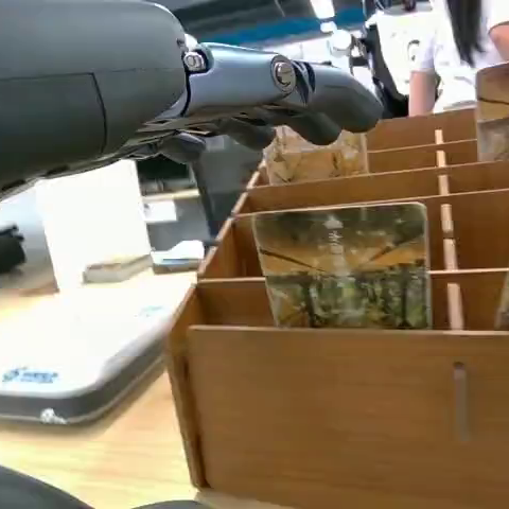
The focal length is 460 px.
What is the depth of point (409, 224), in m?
0.132
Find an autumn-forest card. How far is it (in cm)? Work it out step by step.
Location: (343, 255)
Edges: (263, 270), (428, 265)
Span in the image = sqrt((428 - 263)^2 + (270 - 265)^2) = 165 px
True span: about 5.2 cm
Depth = focal length * true span / span in the image = 460 * 5.2 / 165 = 14.5 cm
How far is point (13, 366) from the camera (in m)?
0.262
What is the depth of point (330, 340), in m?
0.148
